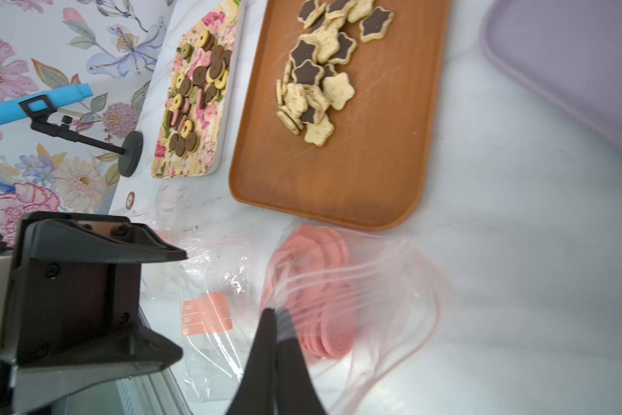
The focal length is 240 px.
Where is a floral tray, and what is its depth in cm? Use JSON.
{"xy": [180, 163], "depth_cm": 43.7}
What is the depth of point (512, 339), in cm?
13.6
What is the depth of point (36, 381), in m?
0.114
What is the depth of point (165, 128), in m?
0.496
